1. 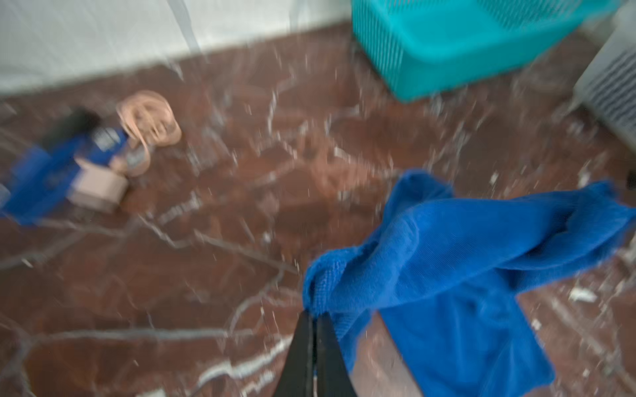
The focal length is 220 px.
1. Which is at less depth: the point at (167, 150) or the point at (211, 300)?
Looks like the point at (211, 300).
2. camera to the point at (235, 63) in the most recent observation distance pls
Somewhere near 40.6 cm.
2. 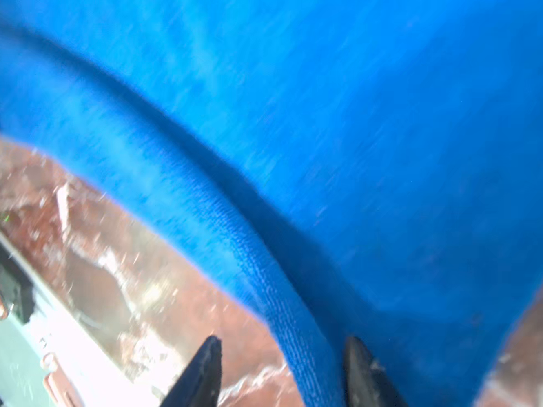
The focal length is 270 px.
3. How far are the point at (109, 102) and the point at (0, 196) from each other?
Best guess: 24.5 cm.
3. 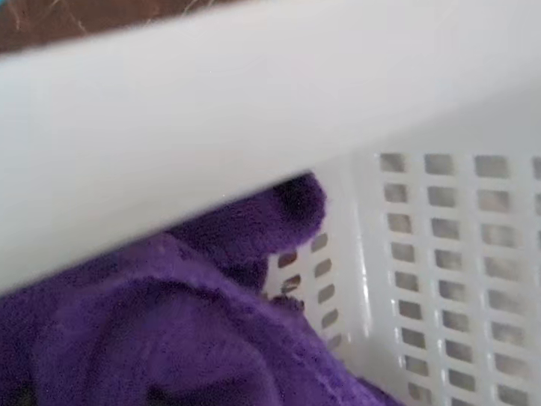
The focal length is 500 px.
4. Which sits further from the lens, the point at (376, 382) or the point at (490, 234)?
It's the point at (376, 382).
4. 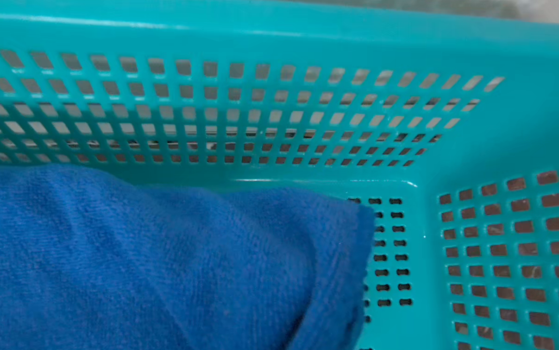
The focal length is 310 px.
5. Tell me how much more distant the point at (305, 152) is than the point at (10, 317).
My estimate is 10.6 cm.
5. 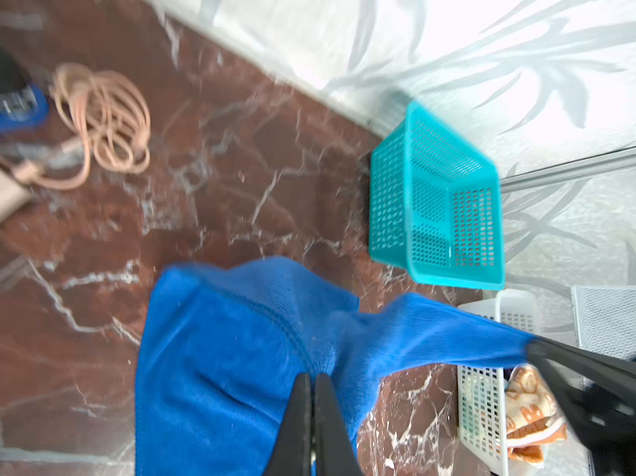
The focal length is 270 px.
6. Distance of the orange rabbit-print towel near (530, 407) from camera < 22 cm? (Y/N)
N
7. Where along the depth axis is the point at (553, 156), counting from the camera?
Roughly 64.8 cm.
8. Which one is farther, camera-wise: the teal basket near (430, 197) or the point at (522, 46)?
That would be the teal basket near (430, 197).
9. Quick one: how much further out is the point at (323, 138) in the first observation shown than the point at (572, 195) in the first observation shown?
Roughly 19.4 cm.
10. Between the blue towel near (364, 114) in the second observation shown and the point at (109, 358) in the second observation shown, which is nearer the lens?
The blue towel near (364, 114) in the second observation shown is nearer.
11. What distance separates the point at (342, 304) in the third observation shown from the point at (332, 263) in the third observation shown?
About 1.7 cm apart.
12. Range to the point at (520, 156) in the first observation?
Around 34.7 cm.
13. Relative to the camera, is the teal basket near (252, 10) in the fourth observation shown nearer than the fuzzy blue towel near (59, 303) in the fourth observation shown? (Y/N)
N
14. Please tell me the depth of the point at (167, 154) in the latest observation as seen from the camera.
Somewhere near 29.2 cm.
